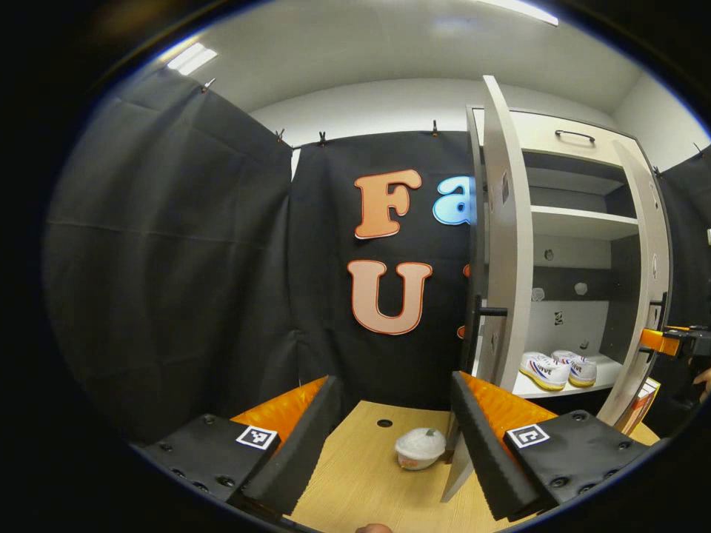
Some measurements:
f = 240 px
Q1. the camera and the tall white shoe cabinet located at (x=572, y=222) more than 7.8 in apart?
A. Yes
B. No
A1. A. Yes

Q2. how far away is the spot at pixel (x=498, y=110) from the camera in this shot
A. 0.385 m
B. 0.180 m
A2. B. 0.180 m

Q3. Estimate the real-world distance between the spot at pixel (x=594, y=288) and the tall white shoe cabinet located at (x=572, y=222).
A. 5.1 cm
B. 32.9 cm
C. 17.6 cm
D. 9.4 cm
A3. B. 32.9 cm

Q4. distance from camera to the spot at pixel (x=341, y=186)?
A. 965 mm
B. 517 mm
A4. A. 965 mm

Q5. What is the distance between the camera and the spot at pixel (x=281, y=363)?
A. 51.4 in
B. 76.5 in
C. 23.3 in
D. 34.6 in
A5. D. 34.6 in

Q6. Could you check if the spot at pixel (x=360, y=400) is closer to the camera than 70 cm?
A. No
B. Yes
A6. A. No

